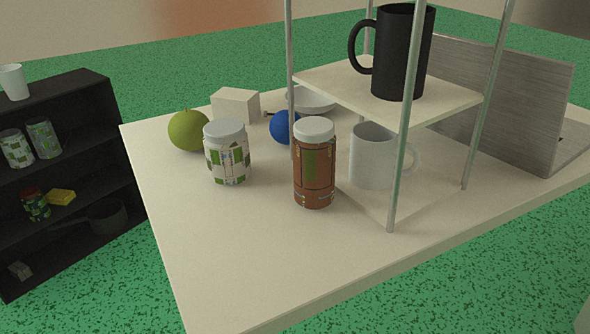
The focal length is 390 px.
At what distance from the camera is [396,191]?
0.510 metres

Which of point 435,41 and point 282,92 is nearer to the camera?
point 435,41

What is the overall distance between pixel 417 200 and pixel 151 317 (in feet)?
4.162

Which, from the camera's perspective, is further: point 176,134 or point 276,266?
point 176,134

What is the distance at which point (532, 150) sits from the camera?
0.626 m

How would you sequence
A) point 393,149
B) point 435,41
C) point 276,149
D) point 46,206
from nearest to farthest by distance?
point 393,149 < point 435,41 < point 276,149 < point 46,206

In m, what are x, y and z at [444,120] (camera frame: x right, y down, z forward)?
(0.282, -0.089, 0.746)

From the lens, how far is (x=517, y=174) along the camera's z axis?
0.659 metres

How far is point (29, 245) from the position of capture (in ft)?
5.802

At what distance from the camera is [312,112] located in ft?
2.751

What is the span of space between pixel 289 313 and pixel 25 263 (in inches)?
69.42

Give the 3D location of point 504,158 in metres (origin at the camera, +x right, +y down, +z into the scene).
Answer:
(0.365, -0.014, 0.687)

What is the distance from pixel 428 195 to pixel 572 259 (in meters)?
1.483

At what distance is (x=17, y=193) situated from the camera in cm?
165.5

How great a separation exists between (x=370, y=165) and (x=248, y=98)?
33.4 centimetres

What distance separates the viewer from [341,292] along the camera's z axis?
0.480m

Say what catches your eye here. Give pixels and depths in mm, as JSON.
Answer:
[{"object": "jar", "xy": [227, 151], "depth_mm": 614}, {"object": "laptop", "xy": [512, 105], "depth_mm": 602}, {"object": "box", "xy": [236, 104], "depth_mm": 816}]

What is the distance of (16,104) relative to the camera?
1.388 meters
